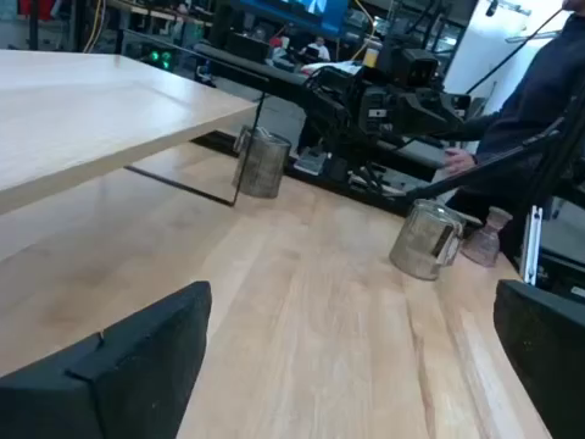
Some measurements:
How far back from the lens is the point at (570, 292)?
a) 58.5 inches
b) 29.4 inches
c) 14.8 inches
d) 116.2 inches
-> b) 29.4 inches
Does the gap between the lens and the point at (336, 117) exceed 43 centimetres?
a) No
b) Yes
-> b) Yes
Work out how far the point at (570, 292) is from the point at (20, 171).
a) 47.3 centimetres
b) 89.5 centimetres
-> b) 89.5 centimetres
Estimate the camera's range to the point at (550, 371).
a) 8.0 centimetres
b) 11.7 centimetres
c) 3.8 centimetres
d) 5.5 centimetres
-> a) 8.0 centimetres
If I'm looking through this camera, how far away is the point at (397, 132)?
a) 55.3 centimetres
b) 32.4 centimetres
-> a) 55.3 centimetres
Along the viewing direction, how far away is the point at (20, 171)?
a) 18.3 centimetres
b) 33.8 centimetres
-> a) 18.3 centimetres
